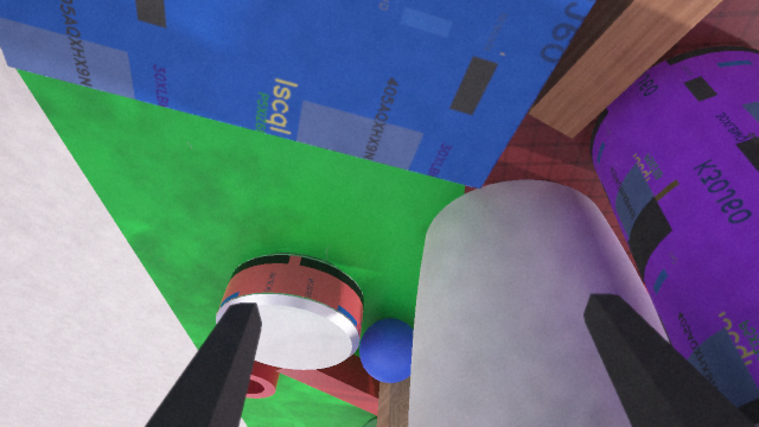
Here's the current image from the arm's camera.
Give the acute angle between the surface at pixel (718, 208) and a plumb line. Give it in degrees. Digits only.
0
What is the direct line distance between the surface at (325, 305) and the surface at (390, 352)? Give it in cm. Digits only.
6
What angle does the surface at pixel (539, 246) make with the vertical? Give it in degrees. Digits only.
4
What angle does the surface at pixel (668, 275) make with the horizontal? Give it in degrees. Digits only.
90
